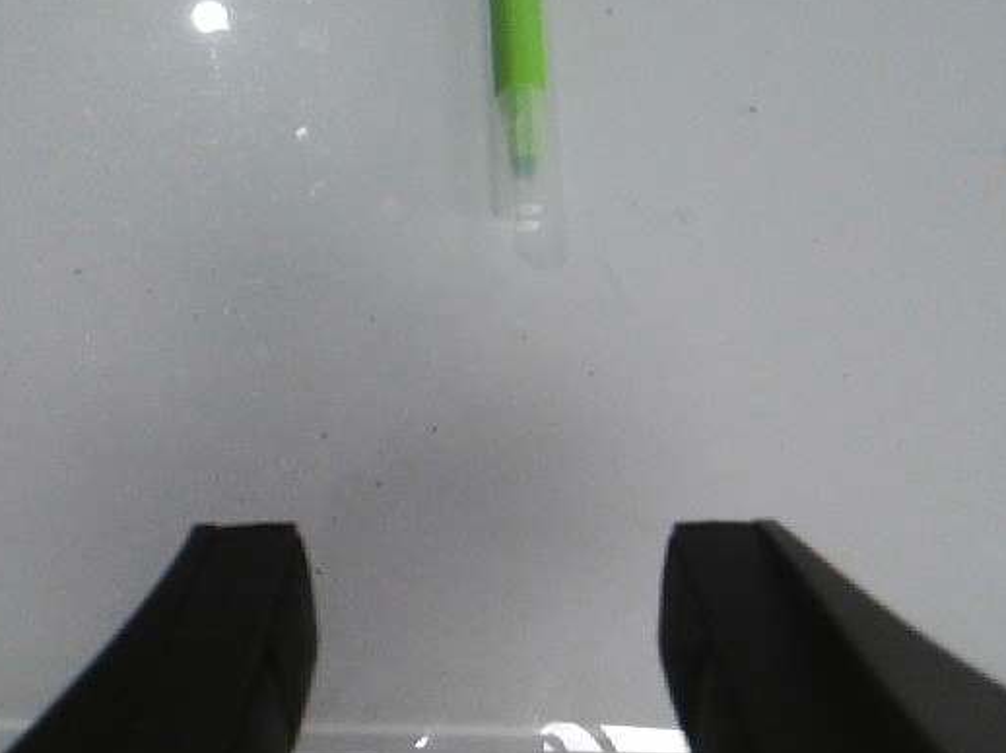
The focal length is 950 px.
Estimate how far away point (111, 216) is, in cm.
28.4
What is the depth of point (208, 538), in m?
0.106
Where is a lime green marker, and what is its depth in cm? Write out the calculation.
Location: (519, 49)
Edges: (493, 64), (546, 62)
Size in pixels = sqrt((546 - 493)^2 + (64 - 62)^2) = 53 px
True size ≈ 1.6 cm
Distance = focal length * true size / size in pixels = 950 * 1.6 / 53 = 28.7 cm
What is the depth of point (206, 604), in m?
0.095
